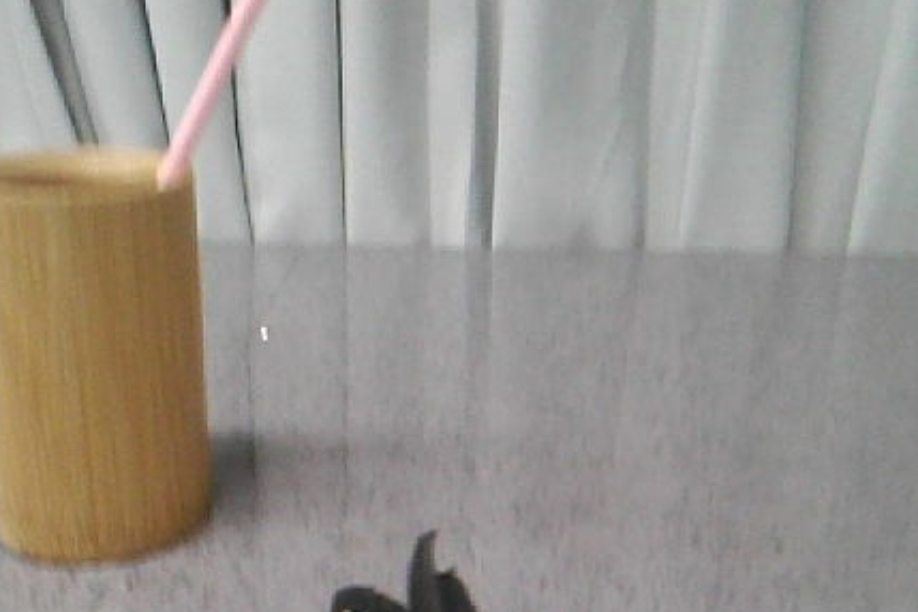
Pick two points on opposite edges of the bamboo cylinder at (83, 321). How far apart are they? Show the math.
Actual size ≈ 15.2 cm
Edge pixels: (68, 151), (104, 556)
Apparent size = √((104 − 68)² + (556 − 151)²) = 407 px
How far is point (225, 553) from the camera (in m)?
0.386
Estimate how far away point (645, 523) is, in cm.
40.6
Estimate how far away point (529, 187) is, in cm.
76.8
